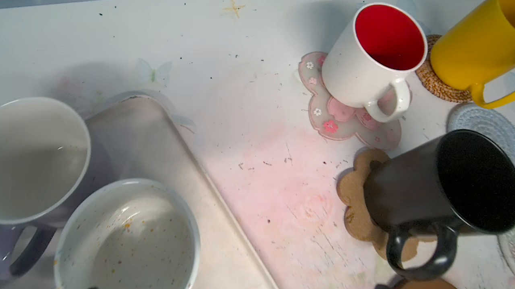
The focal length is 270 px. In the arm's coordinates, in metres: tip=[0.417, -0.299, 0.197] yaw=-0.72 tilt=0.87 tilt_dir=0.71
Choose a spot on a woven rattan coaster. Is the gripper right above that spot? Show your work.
Woven rattan coaster: at (437, 87)
Spot straight below the gripper: (203, 265)
Error right in the image ≈ 0.314 m
Error up in the image ≈ 0.210 m
Image right, in the arm's axes = (cos(yaw), sin(yaw)) = (cos(-0.72), sin(-0.72)) = (0.752, -0.659)
Image up, in the arm's axes = (-sin(yaw), cos(yaw)) = (0.659, 0.752)
Move = error right × image right + error up × image up = 0.314 × (0.752, -0.659) + 0.210 × (0.659, 0.752) = (0.375, -0.049) m
Target = tip + move = (0.417, -0.299) + (0.375, -0.049) = (0.792, -0.348) m
Length of the move = √(0.375² + (-0.049)²) = 0.378 m
Lined up (within 0.02 m)? 0.378 ≥ 0.02, so no
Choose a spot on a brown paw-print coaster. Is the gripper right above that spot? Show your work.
Brown paw-print coaster: at (362, 228)
Spot straight below the gripper: (203, 265)
Error right in the image ≈ 0.170 m
Error up in the image ≈ 0.034 m
Image right, in the arm's axes = (cos(yaw), sin(yaw)) = (cos(-0.72), sin(-0.72)) = (0.752, -0.659)
Image up, in the arm's axes = (-sin(yaw), cos(yaw)) = (0.659, 0.752)
Move = error right × image right + error up × image up = 0.170 × (0.752, -0.659) + 0.034 × (0.659, 0.752) = (0.150, -0.086) m
Target = tip + move = (0.417, -0.299) + (0.150, -0.086) = (0.567, -0.385) m
Length of the move = √(0.150² + (-0.086)²) = 0.173 m
Lined up (within 0.02 m)? 0.173 ≥ 0.02, so no
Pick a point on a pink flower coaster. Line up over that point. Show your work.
Pink flower coaster: at (340, 121)
Spot straight below the gripper: (203, 265)
Error right in the image ≈ 0.163 m
Error up in the image ≈ 0.152 m
Image right, in the arm's axes = (cos(yaw), sin(yaw)) = (cos(-0.72), sin(-0.72)) = (0.752, -0.659)
Image up, in the arm's axes = (-sin(yaw), cos(yaw)) = (0.659, 0.752)
Move = error right × image right + error up × image up = 0.163 × (0.752, -0.659) + 0.152 × (0.659, 0.752) = (0.223, 0.007) m
Target = tip + move = (0.417, -0.299) + (0.223, 0.007) = (0.640, -0.292) m
Length of the move = √(0.223² + 0.007²) = 0.223 m
Lined up to begin with (within 0.02 m)? 0.223 ≥ 0.02, so no
